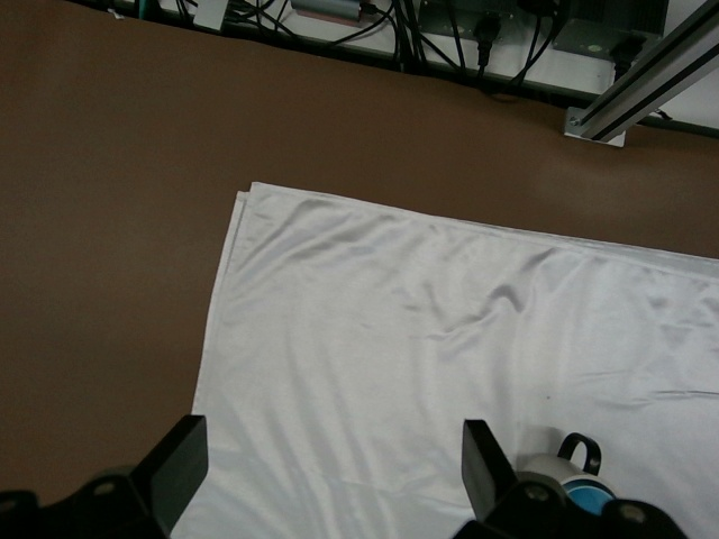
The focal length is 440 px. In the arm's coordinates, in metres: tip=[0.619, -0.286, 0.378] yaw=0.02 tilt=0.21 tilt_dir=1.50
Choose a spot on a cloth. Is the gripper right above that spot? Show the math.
Cloth: at (371, 326)
Where the gripper would land: (350, 361)
Error right in the image ~ 0.027 m
Error up in the image ~ 0.043 m
Image right, in the arm's axes = (cos(yaw), sin(yaw)) = (cos(0.02), sin(0.02)) = (1.000, 0.020)
Image up, in the arm's axes = (-sin(yaw), cos(yaw)) = (-0.020, 1.000)
Move = error right * image right + error up * image up = 0.027 * (1.000, 0.020) + 0.043 * (-0.020, 1.000) = (0.026, 0.044) m
Target = tip + move = (0.619, -0.286) + (0.026, 0.044) = (0.645, -0.242) m
Distance to move = sqrt(0.026**2 + 0.044**2) = 0.051 m
Lined up (within 0.02 m)? 0.051 >= 0.02, so no
